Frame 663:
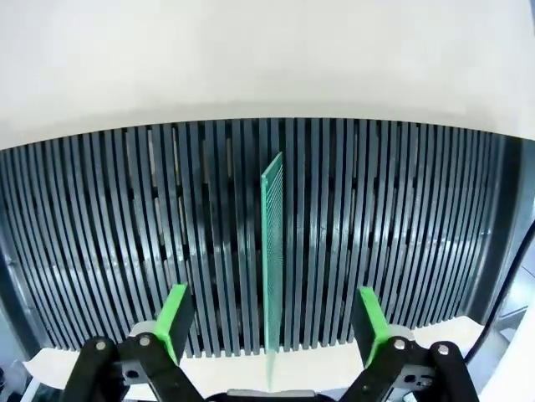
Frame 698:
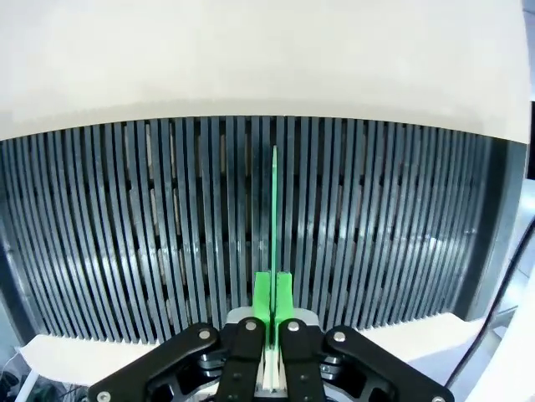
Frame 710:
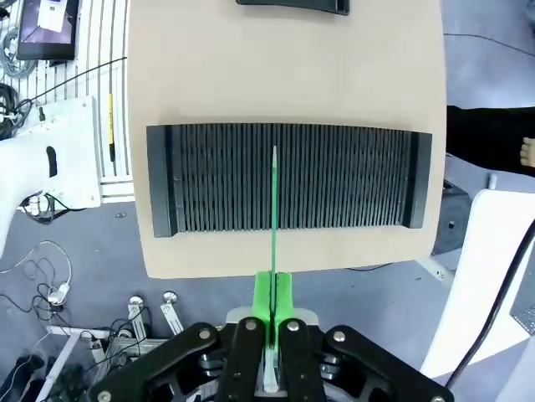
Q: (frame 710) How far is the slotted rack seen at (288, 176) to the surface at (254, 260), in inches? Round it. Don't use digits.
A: Seven inches.
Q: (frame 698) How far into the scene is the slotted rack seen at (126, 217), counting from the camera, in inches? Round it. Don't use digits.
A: Seven inches.
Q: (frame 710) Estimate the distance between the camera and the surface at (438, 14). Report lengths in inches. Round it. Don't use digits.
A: Eighteen inches.
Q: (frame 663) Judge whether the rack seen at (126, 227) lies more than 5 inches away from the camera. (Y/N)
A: Y.
